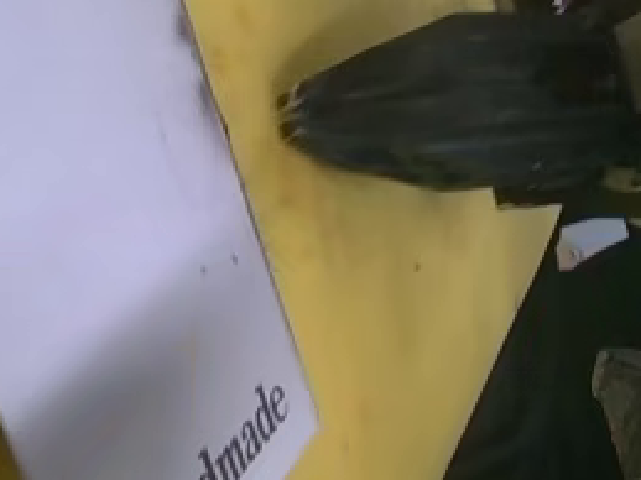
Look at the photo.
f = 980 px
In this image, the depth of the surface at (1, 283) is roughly 92 mm.
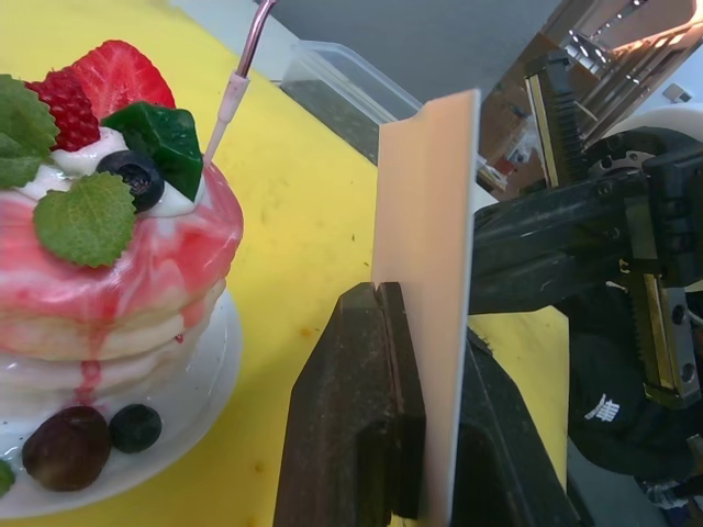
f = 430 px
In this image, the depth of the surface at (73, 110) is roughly 87 mm.
